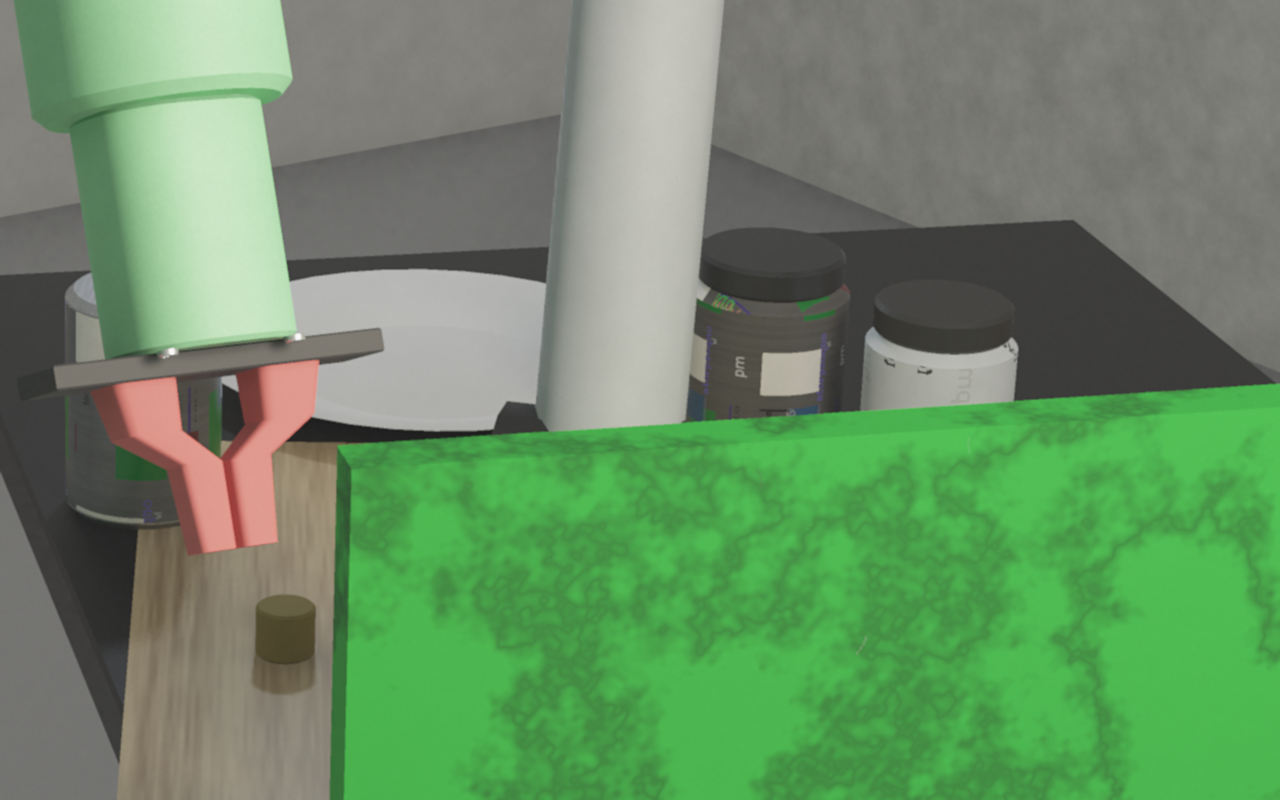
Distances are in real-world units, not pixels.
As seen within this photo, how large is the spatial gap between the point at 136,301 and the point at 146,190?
26mm

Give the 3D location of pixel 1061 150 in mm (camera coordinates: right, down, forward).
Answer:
(509, -301, 4872)

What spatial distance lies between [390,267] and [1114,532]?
3.399ft

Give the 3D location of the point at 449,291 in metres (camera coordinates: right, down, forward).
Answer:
(-0.105, -0.060, 2.216)

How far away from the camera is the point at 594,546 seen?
1.253 metres

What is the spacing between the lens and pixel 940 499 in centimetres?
128.3

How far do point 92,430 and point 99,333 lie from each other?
50mm

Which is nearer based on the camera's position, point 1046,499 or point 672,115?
point 1046,499

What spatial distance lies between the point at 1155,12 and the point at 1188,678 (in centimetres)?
344.0

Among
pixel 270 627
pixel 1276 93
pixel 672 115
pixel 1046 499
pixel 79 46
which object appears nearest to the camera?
pixel 79 46

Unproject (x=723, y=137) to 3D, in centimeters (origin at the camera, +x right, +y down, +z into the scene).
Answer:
(11.1, -34.9, 537.3)

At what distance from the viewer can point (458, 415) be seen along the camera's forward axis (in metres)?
2.065

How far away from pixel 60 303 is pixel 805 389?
51.6 cm

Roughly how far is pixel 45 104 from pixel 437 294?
126.0 cm

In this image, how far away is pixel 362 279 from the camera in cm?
221.9

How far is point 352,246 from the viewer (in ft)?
16.164

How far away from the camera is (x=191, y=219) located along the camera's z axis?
3.116 feet

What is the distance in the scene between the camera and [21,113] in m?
4.942

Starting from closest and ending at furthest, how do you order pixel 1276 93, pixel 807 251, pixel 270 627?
pixel 270 627 → pixel 807 251 → pixel 1276 93

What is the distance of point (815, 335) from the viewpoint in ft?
6.145

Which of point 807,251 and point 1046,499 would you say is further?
point 807,251

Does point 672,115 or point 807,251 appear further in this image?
point 807,251

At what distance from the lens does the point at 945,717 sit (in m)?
1.313
